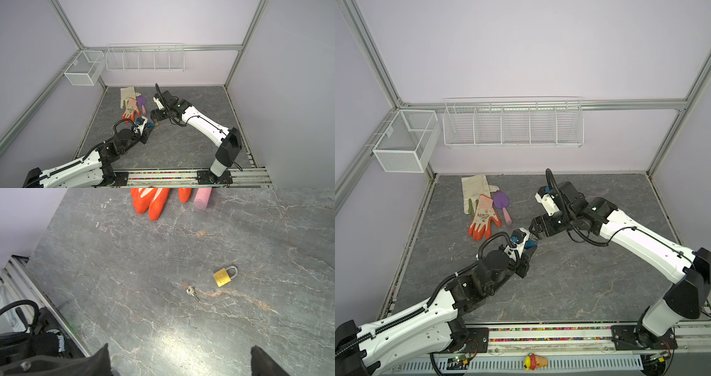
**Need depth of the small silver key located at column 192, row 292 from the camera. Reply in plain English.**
In camera coordinates, the small silver key located at column 192, row 292 has a depth of 0.316 m.

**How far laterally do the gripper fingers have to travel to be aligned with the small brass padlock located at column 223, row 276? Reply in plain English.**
Measured left/right from the fingertips, the small brass padlock located at column 223, row 276 sits 0.080 m right.

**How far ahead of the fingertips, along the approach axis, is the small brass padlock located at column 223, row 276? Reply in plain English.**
In the gripper's forward direction, the gap from the tips to the small brass padlock located at column 223, row 276 measures 0.189 m.

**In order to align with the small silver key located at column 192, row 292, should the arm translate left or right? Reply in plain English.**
Relative to the end effector, the small silver key located at column 192, row 292 falls on the right.

